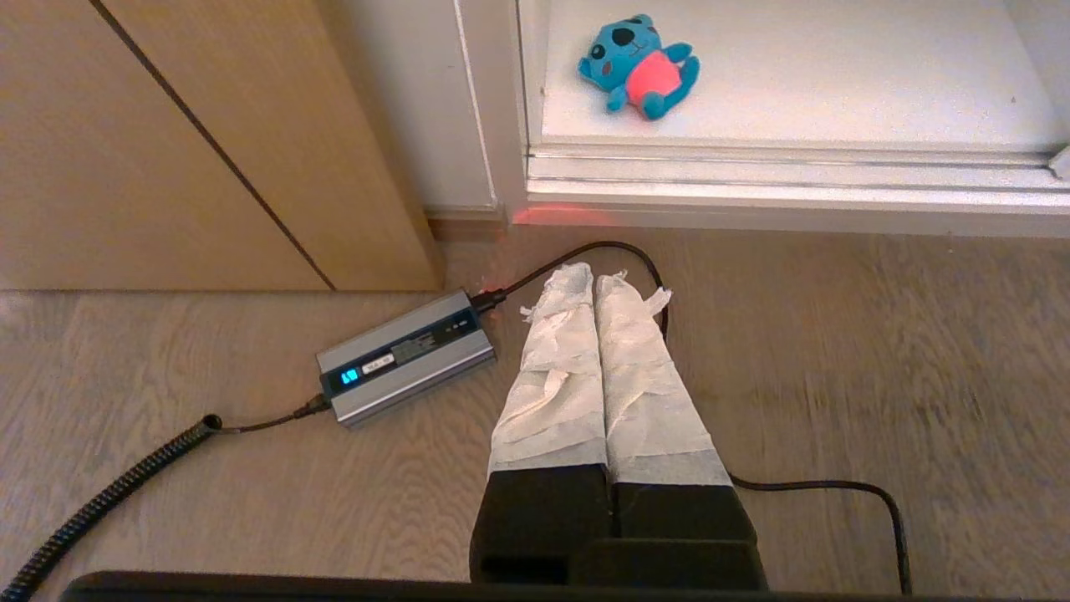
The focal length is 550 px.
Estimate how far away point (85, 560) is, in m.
0.665
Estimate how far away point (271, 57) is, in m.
0.424
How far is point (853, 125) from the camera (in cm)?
80.6
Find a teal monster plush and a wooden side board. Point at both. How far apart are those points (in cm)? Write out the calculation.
Teal monster plush: at (629, 65), depth ~ 78.4 cm
Wooden side board: at (257, 59), depth ~ 42.6 cm
Offset in the image plane ~ 38.8 cm
Depth offset = 78.4 - 42.6 = 35.8 cm
Straight-line distance = sqrt(offset in the image plane**2 + depth offset**2) = sqrt(38.8**2 + 35.8**2) = 52.8 cm
